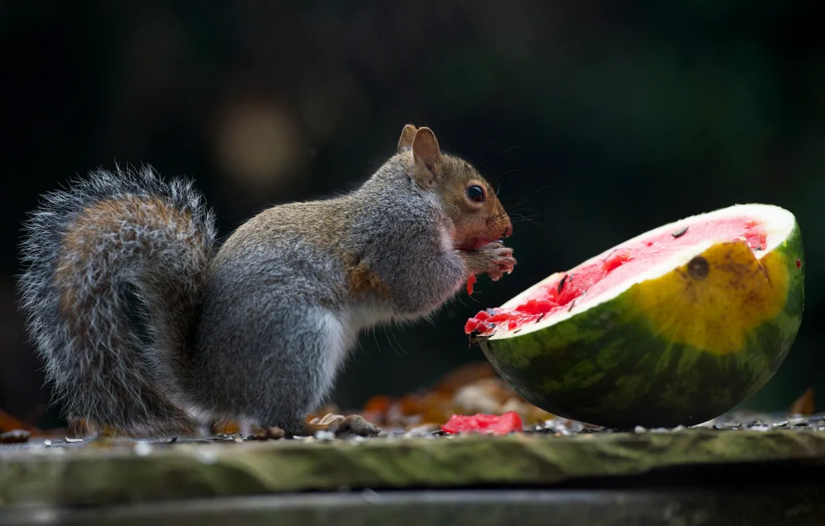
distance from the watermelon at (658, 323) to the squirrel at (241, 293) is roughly 229 mm
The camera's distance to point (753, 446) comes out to 553 mm.
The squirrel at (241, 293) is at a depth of 659 mm.
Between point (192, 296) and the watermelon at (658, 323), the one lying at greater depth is point (192, 296).
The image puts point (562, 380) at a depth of 612 mm.
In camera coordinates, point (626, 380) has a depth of 597 mm.
